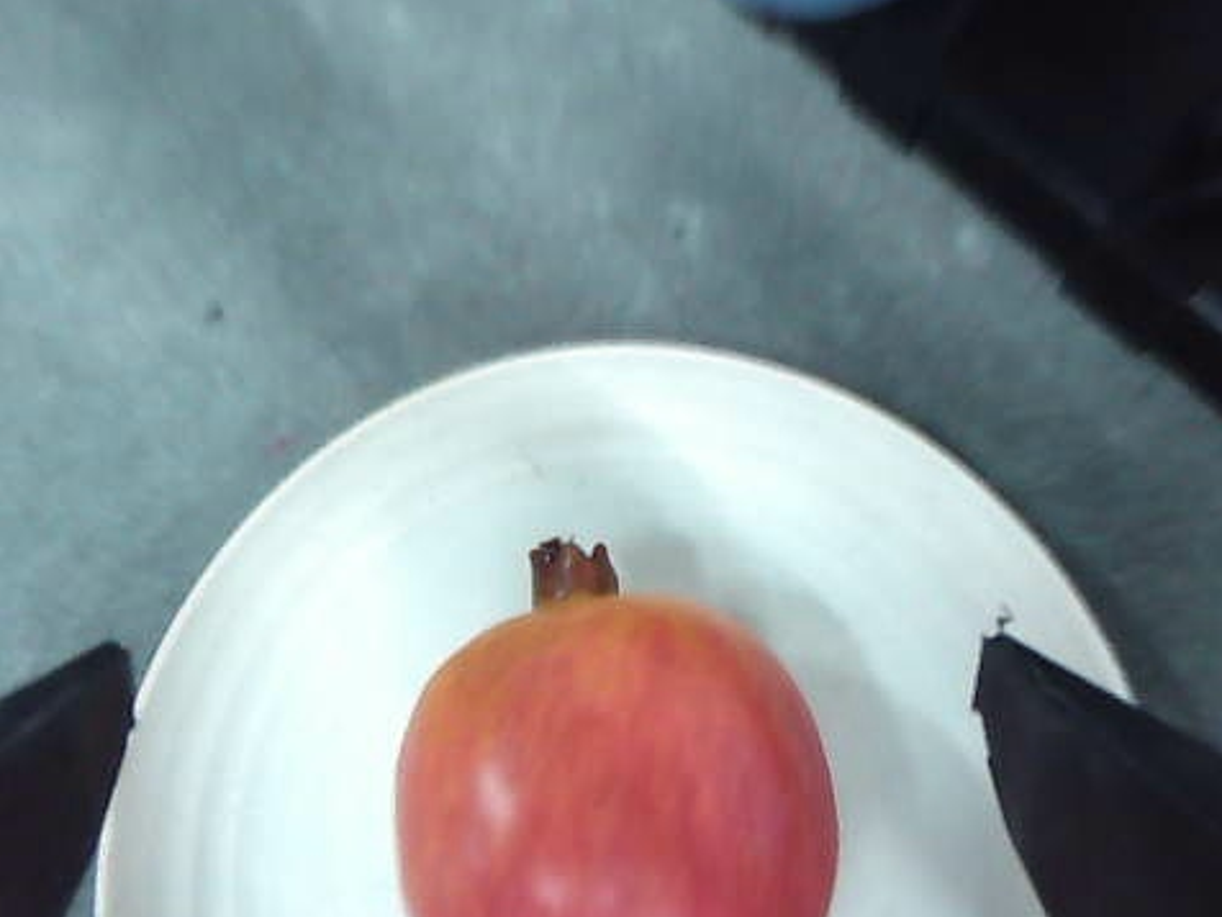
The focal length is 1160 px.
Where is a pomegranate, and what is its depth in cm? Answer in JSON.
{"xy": [614, 818], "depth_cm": 16.7}
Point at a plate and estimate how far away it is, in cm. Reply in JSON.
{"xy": [355, 532], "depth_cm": 25.7}
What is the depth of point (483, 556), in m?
0.27
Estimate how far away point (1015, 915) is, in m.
0.22
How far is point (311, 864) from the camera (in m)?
0.24
